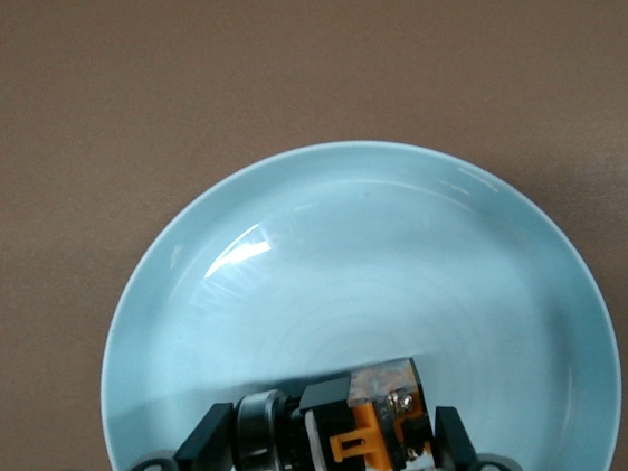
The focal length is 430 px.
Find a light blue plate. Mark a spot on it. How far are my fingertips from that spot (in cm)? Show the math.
Where the fingertips would meet: at (333, 437), depth: about 16.4 cm
Light blue plate: at (333, 256), depth: about 16.4 cm
Ahead = object depth - fingertip depth = 16.4 - 16.4 = 0.0 cm
Right of the fingertips: about 0.0 cm
Down from the fingertips: about -6.8 cm
Straight-line distance = sqrt(ahead^2 + right^2 + down^2) = sqrt(0.0^2 + 0.0^2 + (-6.8)^2) = 6.8 cm
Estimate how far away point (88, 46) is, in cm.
16.1
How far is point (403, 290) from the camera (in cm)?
16.6
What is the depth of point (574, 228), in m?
0.169
